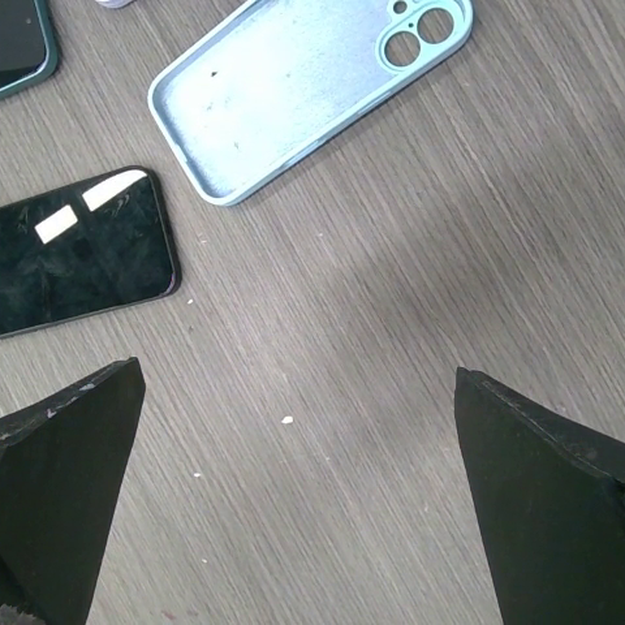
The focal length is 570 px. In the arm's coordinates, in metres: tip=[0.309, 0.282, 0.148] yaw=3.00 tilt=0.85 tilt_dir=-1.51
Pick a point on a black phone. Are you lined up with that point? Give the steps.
Black phone: at (63, 257)
Going straight down, the gripper lands at: (361, 335)
Gap right in the image ≈ -0.163 m
Gap up in the image ≈ 0.038 m
Image right, in the arm's axes = (cos(yaw), sin(yaw)) = (cos(3.00), sin(3.00)) = (-0.990, 0.141)
Image up, in the arm's axes = (-sin(yaw), cos(yaw)) = (-0.141, -0.990)
Move = gap right · image right + gap up · image up = -0.163 · (-0.990, 0.141) + 0.038 · (-0.141, -0.990) = (0.156, -0.061) m
Target = tip + move = (0.309, 0.282) + (0.156, -0.061) = (0.465, 0.221) m
Distance to move = √(0.156² + (-0.061)²) = 0.168 m
Lined up (within 0.02 m)? 0.168 ≥ 0.02, so no
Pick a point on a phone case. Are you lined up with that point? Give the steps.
Phone case: at (289, 70)
Going straight down, the gripper lands at: (361, 335)
Gap right in the image ≈ -0.035 m
Gap up in the image ≈ 0.128 m
Image right, in the arm's axes = (cos(yaw), sin(yaw)) = (cos(3.00), sin(3.00)) = (-0.990, 0.141)
Image up, in the arm's axes = (-sin(yaw), cos(yaw)) = (-0.141, -0.990)
Move = gap right · image right + gap up · image up = -0.035 · (-0.990, 0.141) + 0.128 · (-0.141, -0.990) = (0.017, -0.132) m
Target = tip + move = (0.309, 0.282) + (0.017, -0.132) = (0.326, 0.150) m
Distance to move = √(0.017² + (-0.132)²) = 0.133 m
Lined up (within 0.02 m)? 0.133 ≥ 0.02, so no
